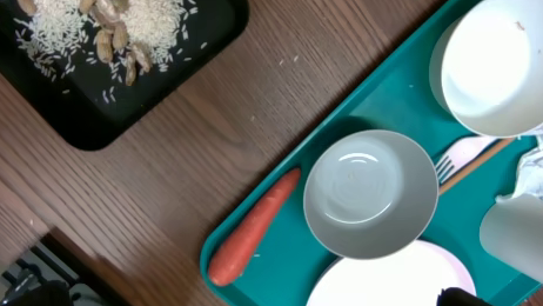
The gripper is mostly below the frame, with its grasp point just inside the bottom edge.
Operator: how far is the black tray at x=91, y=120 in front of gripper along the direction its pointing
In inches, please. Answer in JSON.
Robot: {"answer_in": 10.1}
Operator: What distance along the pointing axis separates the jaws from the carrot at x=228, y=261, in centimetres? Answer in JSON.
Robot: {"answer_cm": 21.3}
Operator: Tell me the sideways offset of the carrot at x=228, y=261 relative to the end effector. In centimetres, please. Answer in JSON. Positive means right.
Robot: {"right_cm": -2.5}
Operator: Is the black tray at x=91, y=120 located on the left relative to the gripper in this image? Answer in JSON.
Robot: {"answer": true}
